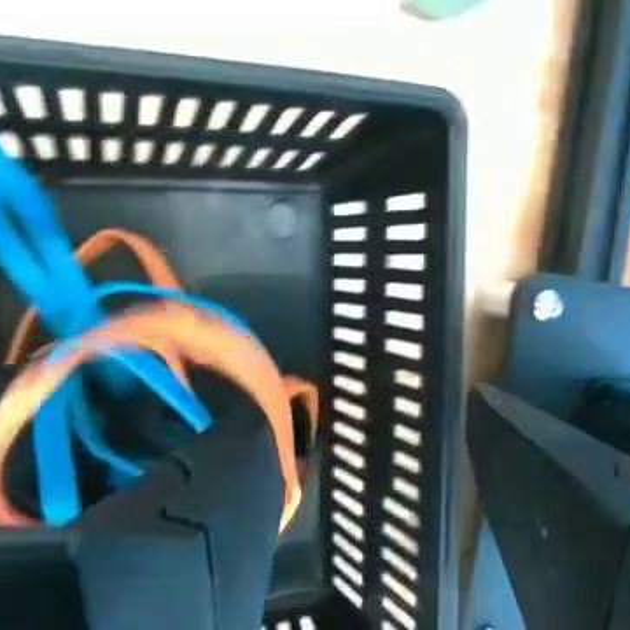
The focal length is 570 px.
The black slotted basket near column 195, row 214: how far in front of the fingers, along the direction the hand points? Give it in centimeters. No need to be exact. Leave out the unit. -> 6
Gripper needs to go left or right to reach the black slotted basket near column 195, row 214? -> left
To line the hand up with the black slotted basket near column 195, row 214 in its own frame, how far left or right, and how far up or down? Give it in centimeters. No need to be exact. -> left by 5, up by 3
